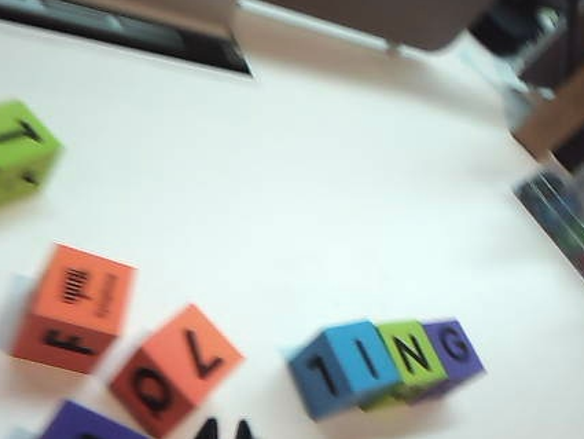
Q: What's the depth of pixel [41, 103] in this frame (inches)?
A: 20.2 inches
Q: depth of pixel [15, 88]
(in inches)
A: 20.0 inches
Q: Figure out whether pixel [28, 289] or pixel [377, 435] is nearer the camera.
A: pixel [28, 289]
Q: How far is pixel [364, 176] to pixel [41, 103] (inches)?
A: 13.9 inches
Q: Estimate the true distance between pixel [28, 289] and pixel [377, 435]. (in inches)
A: 10.9 inches
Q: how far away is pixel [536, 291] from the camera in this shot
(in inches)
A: 29.8 inches
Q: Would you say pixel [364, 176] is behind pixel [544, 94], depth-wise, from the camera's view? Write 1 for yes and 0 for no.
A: 0
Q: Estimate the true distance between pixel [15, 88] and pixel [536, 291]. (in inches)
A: 23.9 inches
